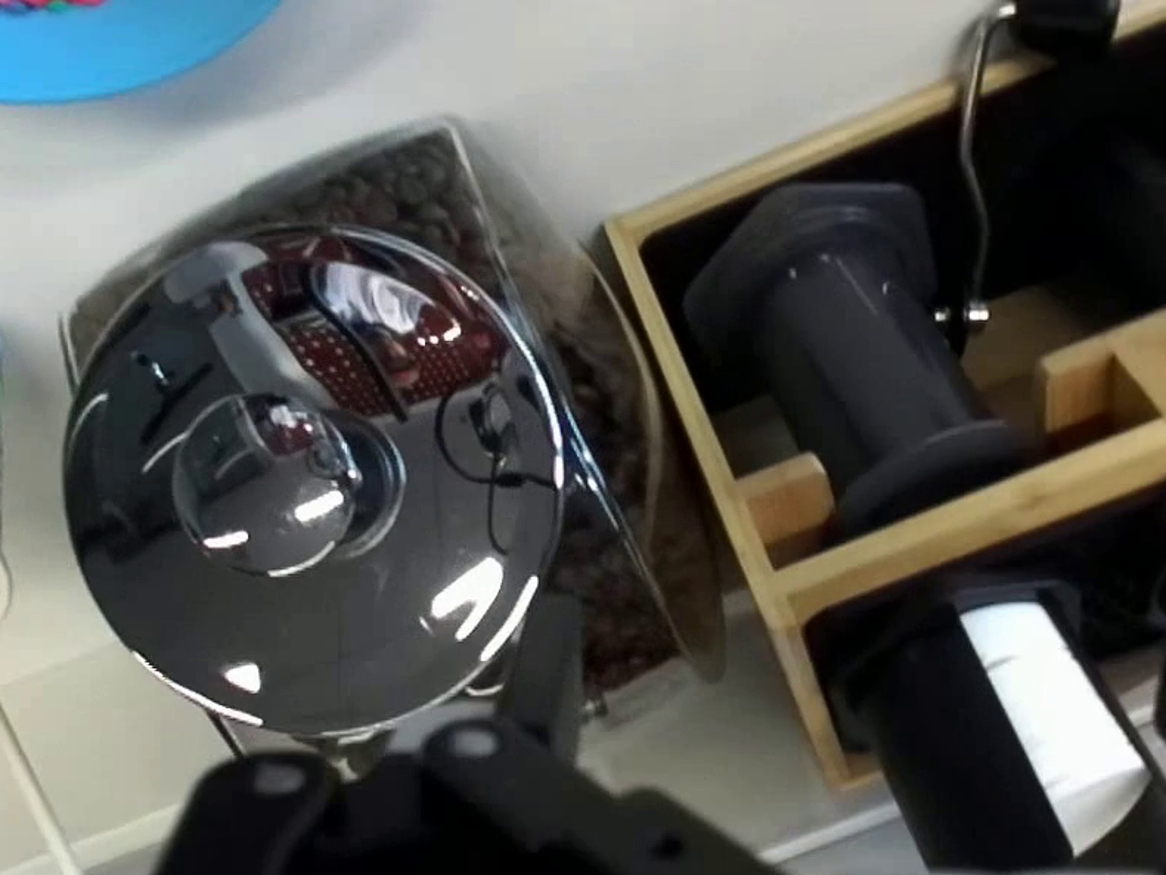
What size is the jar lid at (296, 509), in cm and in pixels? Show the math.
Real size ≈ 12.7 cm
Endpoints: (209, 707), (414, 246)
Size in the image = √((414 − 209)² + (707 − 246)²) = 505 px
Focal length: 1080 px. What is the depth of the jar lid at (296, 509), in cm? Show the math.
Distance = focal length × real size ÷ size in the image = 1080 × 12.7 ÷ 505 = 27.2 cm
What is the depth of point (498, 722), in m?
0.12
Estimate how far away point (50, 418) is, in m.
0.42
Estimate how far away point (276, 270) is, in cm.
26.9
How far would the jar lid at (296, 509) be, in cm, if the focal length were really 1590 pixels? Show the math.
Distance = focal length × real size ÷ size in the image = 1590 × 12.7 ÷ 505 = 40.0 cm
